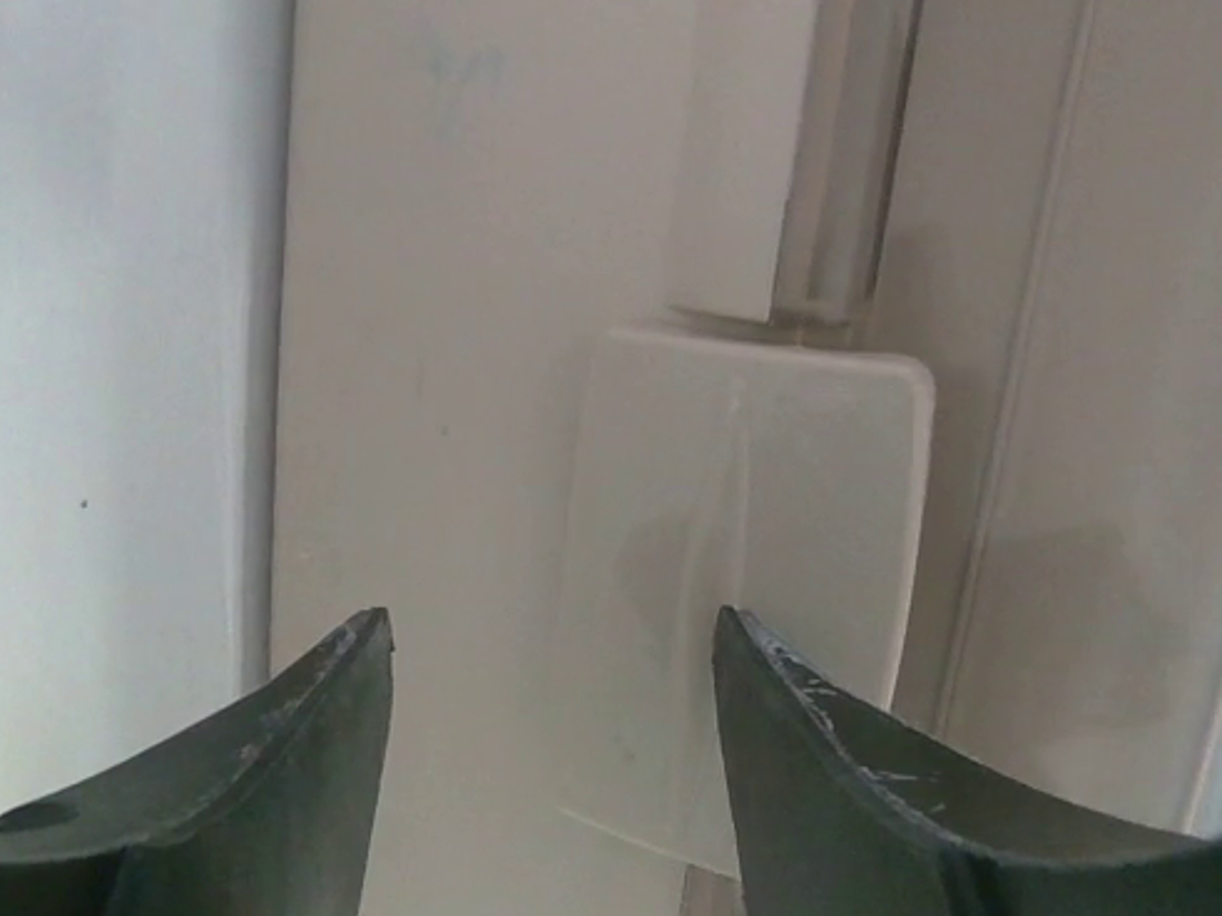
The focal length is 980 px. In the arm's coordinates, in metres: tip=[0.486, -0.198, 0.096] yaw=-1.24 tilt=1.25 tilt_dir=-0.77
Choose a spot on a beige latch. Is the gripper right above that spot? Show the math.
Beige latch: pixel (755, 583)
Going straight down, the gripper lands at: (550, 628)
Error right in the picture ~ 0.011 m
Error up in the picture ~ 0.007 m
Picture right, in the arm's axes = (cos(yaw), sin(yaw)) = (cos(-1.24), sin(-1.24)) = (0.325, -0.946)
Picture up, in the arm's axes = (-sin(yaw), cos(yaw)) = (0.946, 0.325)
Move = error right * picture right + error up * picture up = 0.011 * (0.325, -0.946) + 0.007 * (0.946, 0.325) = (0.010, -0.008) m
Target = tip + move = (0.486, -0.198) + (0.010, -0.008) = (0.496, -0.206) m
Length of the move = sqrt(0.010**2 + (-0.008)**2) = 0.013 m
Lined up (within 0.02 m)? 0.013 < 0.02, so yes
